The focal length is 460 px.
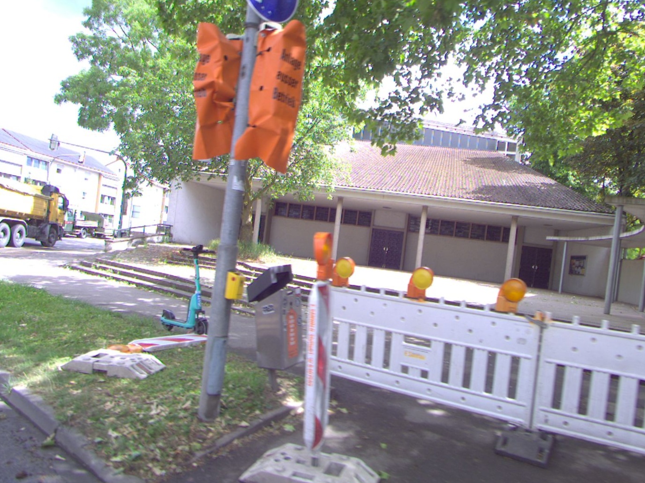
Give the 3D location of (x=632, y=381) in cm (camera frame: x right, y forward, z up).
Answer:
(246, 342, -106)

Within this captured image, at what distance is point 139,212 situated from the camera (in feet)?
227

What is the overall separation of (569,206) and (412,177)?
9593 mm

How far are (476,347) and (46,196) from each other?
85.9 feet

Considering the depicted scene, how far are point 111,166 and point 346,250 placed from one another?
64271 mm

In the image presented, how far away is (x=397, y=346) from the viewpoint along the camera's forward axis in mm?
7223

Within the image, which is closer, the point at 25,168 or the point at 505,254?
the point at 505,254

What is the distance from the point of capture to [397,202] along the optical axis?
81.2 ft

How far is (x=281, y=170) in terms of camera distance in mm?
3388

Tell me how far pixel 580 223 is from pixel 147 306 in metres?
21.6

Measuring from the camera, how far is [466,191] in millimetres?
25928

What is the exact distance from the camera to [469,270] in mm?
28627

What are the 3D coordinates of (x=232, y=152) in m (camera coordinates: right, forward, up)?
(-0.67, 3.64, 0.66)

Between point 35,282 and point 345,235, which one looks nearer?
point 35,282

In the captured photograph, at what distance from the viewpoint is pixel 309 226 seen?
3142 centimetres

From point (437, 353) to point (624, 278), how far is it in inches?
708

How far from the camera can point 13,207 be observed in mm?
22062

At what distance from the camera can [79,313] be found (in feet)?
22.4

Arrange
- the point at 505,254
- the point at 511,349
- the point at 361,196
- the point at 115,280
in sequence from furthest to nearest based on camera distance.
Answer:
the point at 505,254
the point at 361,196
the point at 115,280
the point at 511,349

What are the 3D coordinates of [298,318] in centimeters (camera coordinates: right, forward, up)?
(-21, 422, -68)

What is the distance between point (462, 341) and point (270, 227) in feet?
93.1

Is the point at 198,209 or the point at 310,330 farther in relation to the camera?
the point at 198,209

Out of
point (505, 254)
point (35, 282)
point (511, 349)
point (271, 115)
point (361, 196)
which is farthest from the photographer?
point (505, 254)
